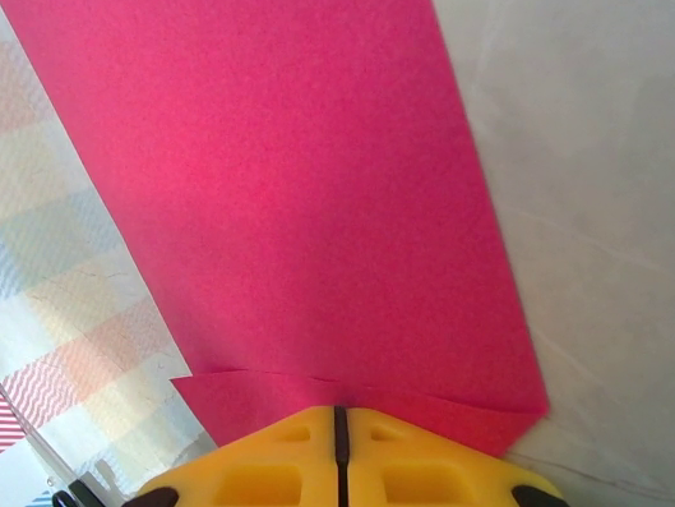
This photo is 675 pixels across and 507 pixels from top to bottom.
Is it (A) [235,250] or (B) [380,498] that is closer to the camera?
(B) [380,498]

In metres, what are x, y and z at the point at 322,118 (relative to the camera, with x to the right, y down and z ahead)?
(-0.002, -0.017, 0.062)

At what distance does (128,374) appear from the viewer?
182mm

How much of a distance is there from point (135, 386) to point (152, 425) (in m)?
0.02

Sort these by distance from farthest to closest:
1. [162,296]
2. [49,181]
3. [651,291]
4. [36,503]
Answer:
[36,503]
[49,181]
[162,296]
[651,291]

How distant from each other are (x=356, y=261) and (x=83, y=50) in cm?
6.6

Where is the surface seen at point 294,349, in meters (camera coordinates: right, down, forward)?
(-0.008, 0.017, 0.092)

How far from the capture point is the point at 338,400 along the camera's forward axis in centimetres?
9.1

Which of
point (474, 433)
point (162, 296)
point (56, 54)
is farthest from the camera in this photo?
point (162, 296)

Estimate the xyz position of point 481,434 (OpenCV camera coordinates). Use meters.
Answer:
(0.020, 0.025, 0.070)

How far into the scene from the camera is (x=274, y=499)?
0.07m

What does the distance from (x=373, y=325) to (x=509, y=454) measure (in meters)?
0.03

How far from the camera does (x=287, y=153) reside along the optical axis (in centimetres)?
6.9

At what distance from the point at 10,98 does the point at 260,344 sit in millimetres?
102

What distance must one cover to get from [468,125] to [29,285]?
233mm

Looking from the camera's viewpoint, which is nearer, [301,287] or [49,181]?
[301,287]

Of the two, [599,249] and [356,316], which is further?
[356,316]

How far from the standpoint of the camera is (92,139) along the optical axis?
10.5 centimetres

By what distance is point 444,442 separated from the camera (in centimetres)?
7.4

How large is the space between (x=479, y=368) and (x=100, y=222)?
10.9 centimetres

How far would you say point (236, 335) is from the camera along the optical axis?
104mm

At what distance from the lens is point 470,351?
6.5 centimetres

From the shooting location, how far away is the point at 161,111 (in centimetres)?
8.4
